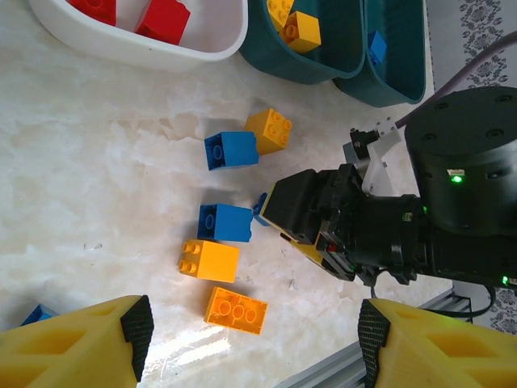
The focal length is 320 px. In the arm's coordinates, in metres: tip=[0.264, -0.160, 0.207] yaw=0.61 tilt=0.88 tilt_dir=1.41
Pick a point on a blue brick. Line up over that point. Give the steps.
Blue brick: pixel (224, 222)
Where the gripper would land: (92, 266)
Gap right in the image ≈ 0.098 m
Gap up in the image ≈ 0.036 m
Image right, in the arm's axes = (cos(yaw), sin(yaw)) = (cos(0.61), sin(0.61)) = (0.820, 0.573)
Image up, in the arm's axes = (-sin(yaw), cos(yaw)) = (-0.573, 0.820)
Move = gap right · image right + gap up · image up = 0.098 · (0.820, 0.573) + 0.036 · (-0.573, 0.820) = (0.060, 0.086) m
Goal = tip + move = (0.264, -0.160) + (0.060, 0.086) = (0.324, -0.074) m
Distance to move = √(0.060² + 0.086²) = 0.105 m
Lined up before the move (within 0.02 m)? 0.105 ≥ 0.02, so no
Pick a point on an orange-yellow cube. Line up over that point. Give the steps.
Orange-yellow cube: pixel (207, 260)
Where the gripper would land: (92, 266)
Gap right in the image ≈ 0.082 m
Gap up in the image ≈ 0.004 m
Image right, in the arm's axes = (cos(yaw), sin(yaw)) = (cos(0.61), sin(0.61)) = (0.820, 0.573)
Image up, in the arm's axes = (-sin(yaw), cos(yaw)) = (-0.573, 0.820)
Move = gap right · image right + gap up · image up = 0.082 · (0.820, 0.573) + 0.004 · (-0.573, 0.820) = (0.065, 0.050) m
Goal = tip + move = (0.264, -0.160) + (0.065, 0.050) = (0.329, -0.110) m
Distance to move = √(0.065² + 0.050²) = 0.082 m
Lined up before the move (within 0.02 m)? 0.082 ≥ 0.02, so no
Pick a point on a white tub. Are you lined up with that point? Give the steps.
White tub: pixel (216, 28)
Where the gripper would land: (92, 266)
Gap right in the image ≈ 0.083 m
Gap up in the image ≈ 0.217 m
Image right, in the arm's axes = (cos(yaw), sin(yaw)) = (cos(0.61), sin(0.61)) = (0.820, 0.573)
Image up, in the arm's axes = (-sin(yaw), cos(yaw)) = (-0.573, 0.820)
Move = gap right · image right + gap up · image up = 0.083 · (0.820, 0.573) + 0.217 · (-0.573, 0.820) = (-0.056, 0.225) m
Goal = tip + move = (0.264, -0.160) + (-0.056, 0.225) = (0.208, 0.065) m
Distance to move = √((-0.056)² + 0.225²) = 0.232 m
Lined up (within 0.02 m)? 0.232 ≥ 0.02, so no
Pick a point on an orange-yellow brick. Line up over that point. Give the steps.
Orange-yellow brick: pixel (232, 310)
Where the gripper would land: (92, 266)
Gap right in the image ≈ 0.118 m
Gap up in the image ≈ -0.044 m
Image right, in the arm's axes = (cos(yaw), sin(yaw)) = (cos(0.61), sin(0.61)) = (0.820, 0.573)
Image up, in the arm's axes = (-sin(yaw), cos(yaw)) = (-0.573, 0.820)
Move = gap right · image right + gap up · image up = 0.118 · (0.820, 0.573) + (-0.044) · (-0.573, 0.820) = (0.122, 0.032) m
Goal = tip + move = (0.264, -0.160) + (0.122, 0.032) = (0.386, -0.128) m
Distance to move = √(0.122² + 0.032²) = 0.126 m
Lined up before the move (within 0.02 m)? 0.126 ≥ 0.02, so no
